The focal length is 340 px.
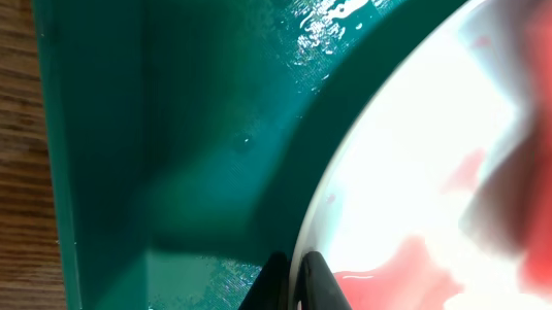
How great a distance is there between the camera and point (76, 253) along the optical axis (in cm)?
8.3

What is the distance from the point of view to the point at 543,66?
0.087 m

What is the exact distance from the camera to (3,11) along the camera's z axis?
74 mm

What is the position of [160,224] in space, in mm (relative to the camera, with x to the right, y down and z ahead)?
(-31, 19, 92)

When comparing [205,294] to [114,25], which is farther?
[205,294]

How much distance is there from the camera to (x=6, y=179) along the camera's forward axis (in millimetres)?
86

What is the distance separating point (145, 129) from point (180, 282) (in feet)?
0.153

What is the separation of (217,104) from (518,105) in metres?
0.083

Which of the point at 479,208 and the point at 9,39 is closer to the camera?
the point at 9,39

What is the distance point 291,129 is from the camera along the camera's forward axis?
0.288ft

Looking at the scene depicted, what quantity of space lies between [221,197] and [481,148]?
0.248 ft

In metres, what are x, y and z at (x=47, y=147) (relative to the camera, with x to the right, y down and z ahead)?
(-0.056, -0.002, 0.085)

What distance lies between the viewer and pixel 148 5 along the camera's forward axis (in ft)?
0.243

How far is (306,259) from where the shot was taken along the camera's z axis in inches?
3.41

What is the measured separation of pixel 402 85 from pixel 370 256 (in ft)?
0.171

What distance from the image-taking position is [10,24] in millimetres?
75

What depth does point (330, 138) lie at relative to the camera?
89mm

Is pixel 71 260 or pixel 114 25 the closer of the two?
pixel 114 25

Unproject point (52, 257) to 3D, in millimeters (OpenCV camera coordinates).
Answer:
(-61, 28, 95)

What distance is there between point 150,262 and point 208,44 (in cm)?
6.1

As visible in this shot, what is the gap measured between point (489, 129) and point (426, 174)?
2.2 centimetres
